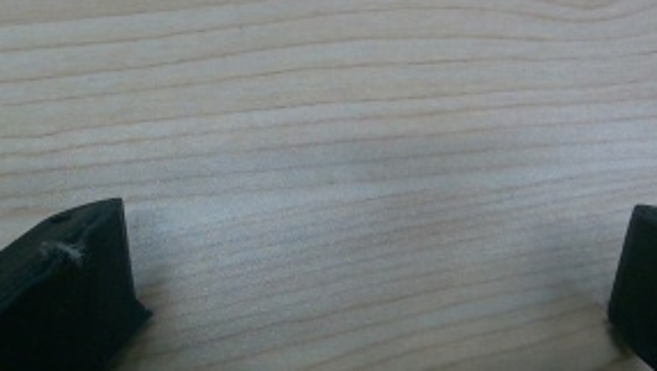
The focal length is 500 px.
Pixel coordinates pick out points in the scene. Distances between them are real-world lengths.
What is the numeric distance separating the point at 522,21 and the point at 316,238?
0.081 metres

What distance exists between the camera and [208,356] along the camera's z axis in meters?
0.094

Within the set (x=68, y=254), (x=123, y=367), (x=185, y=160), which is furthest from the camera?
(x=185, y=160)

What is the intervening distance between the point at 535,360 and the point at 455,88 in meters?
0.064

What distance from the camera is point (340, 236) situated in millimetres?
105

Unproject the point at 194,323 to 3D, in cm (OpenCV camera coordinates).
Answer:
(-2.6, 2.7, 9.6)

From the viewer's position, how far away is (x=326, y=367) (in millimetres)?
93

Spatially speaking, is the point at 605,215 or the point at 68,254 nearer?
the point at 68,254

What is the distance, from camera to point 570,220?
0.107 metres

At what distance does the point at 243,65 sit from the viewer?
125 millimetres

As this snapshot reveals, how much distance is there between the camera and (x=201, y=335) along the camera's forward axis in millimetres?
95

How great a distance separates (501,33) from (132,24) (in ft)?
0.314

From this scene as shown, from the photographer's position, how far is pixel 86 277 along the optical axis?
0.074 meters

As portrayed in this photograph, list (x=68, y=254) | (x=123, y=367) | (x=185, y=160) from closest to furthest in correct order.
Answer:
(x=68, y=254) < (x=123, y=367) < (x=185, y=160)

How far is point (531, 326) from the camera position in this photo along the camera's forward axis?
9.6 cm

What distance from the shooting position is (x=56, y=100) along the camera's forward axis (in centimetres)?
12.0

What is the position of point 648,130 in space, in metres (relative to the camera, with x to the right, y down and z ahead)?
(0.075, -0.013, 0.117)

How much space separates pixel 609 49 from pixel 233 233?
0.343 ft

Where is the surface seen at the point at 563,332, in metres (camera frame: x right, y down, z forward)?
(0.045, 0.029, 0.096)

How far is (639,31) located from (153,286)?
5.31 inches

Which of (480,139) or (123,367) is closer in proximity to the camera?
(123,367)

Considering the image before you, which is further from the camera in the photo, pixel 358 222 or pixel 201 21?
pixel 201 21

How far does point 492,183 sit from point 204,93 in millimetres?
70
